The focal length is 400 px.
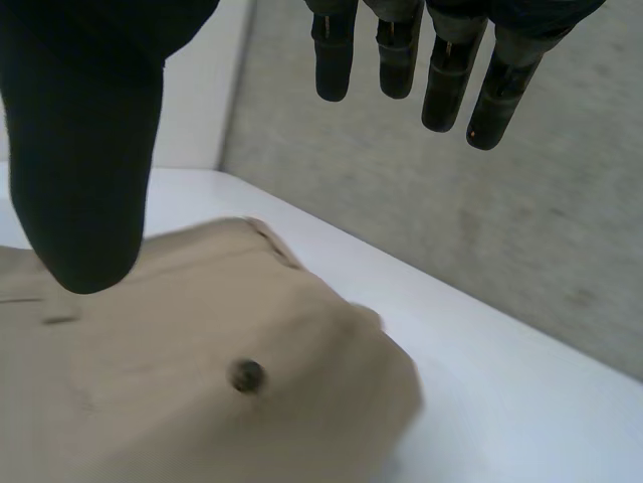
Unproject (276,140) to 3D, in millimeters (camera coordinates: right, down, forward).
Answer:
(-89, -211, 855)

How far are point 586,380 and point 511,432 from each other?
0.674 ft

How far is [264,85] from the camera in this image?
2.828 ft

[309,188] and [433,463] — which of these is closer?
[433,463]

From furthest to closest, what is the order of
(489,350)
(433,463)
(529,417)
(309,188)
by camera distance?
(309,188) → (489,350) → (529,417) → (433,463)

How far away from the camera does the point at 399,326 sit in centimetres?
46.0

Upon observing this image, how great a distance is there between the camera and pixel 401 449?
0.280 meters

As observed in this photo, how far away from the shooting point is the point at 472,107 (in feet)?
1.981

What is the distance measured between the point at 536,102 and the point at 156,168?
2.307 ft

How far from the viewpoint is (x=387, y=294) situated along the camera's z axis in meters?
0.543

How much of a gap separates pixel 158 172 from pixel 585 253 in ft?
2.484

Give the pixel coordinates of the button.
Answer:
[246, 374]

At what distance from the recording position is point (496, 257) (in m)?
0.604

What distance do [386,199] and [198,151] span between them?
45.5 centimetres

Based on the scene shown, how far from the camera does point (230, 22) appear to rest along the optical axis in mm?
833

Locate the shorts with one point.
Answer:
[180, 382]

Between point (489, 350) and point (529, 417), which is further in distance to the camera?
point (489, 350)

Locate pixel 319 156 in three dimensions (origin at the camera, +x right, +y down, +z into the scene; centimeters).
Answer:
(0.4, -16.2, 78.9)

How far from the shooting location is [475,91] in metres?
0.599
